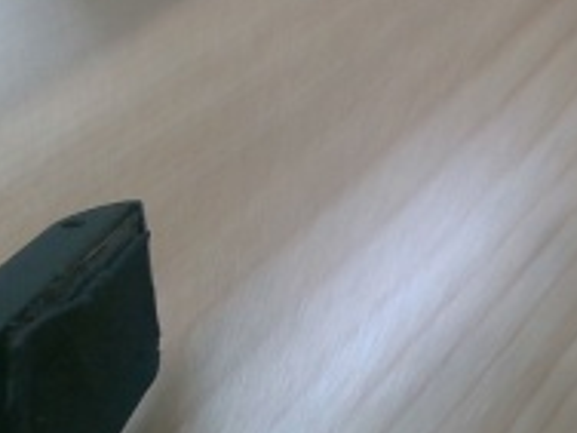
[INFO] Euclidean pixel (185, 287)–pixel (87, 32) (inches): 2.8
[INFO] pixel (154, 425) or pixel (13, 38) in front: pixel (154, 425)
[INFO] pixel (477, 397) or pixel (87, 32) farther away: pixel (87, 32)
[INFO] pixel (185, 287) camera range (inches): 4.9
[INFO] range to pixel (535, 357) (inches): 4.5
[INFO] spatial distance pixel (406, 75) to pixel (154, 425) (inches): 3.6
